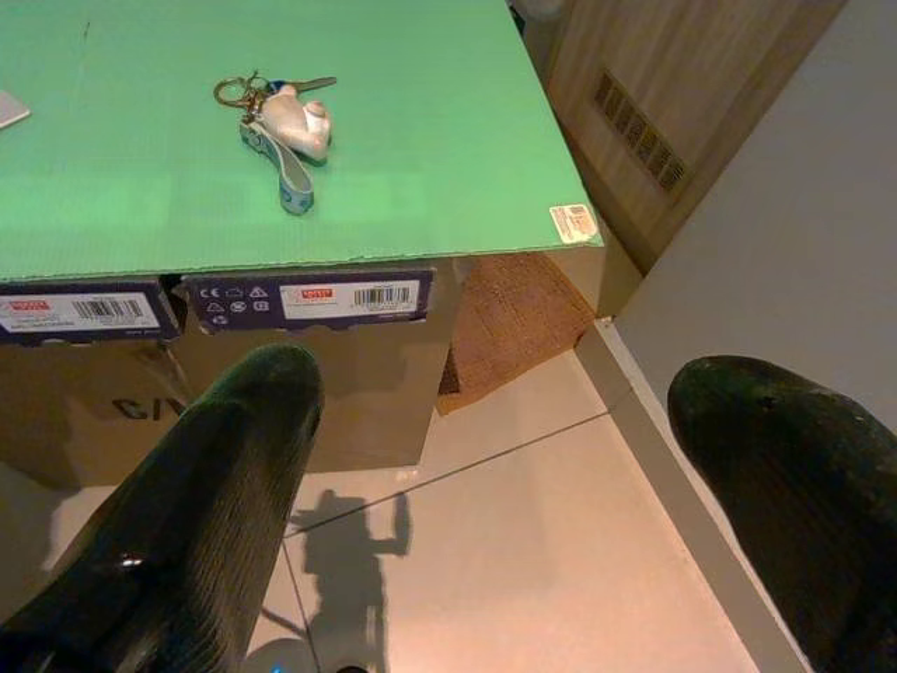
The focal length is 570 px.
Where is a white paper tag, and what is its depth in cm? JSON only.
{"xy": [379, 297], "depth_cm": 31.6}
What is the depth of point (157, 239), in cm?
28.7
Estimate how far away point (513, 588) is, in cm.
75.1
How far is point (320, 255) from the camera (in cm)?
29.4
